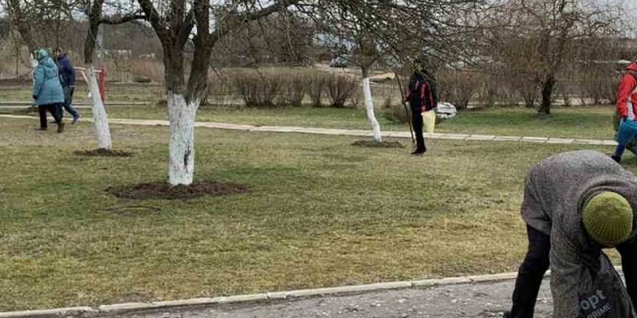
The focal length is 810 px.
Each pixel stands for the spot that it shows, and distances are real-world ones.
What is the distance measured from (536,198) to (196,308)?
87.1 inches

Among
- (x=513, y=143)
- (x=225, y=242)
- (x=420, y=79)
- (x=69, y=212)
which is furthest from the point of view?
(x=513, y=143)

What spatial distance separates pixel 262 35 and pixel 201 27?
27.8 inches

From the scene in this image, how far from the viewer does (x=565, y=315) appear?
350cm

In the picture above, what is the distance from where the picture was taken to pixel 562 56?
20.9 m

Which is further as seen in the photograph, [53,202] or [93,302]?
[53,202]

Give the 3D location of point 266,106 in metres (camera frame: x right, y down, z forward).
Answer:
(-1.73, -1.77, 27.19)

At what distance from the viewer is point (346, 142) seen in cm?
1618

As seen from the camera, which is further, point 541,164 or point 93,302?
point 93,302

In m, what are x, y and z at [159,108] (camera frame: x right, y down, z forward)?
(-5.10, -1.63, 26.32)

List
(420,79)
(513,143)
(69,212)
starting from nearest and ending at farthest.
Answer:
(69,212) → (420,79) → (513,143)

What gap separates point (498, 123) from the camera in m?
21.3

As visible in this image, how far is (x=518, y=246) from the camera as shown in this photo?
6636mm

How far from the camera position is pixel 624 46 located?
74.2 feet

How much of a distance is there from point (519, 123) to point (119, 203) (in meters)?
14.6

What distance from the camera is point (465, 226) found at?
746cm

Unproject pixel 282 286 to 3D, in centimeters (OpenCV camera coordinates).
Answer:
(-23, 85, 535)

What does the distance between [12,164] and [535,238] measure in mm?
9528

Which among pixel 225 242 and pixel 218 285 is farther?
pixel 225 242

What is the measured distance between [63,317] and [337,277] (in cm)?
182

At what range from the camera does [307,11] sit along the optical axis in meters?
7.50

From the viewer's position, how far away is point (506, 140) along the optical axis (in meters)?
16.5

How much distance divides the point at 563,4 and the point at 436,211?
13869 millimetres
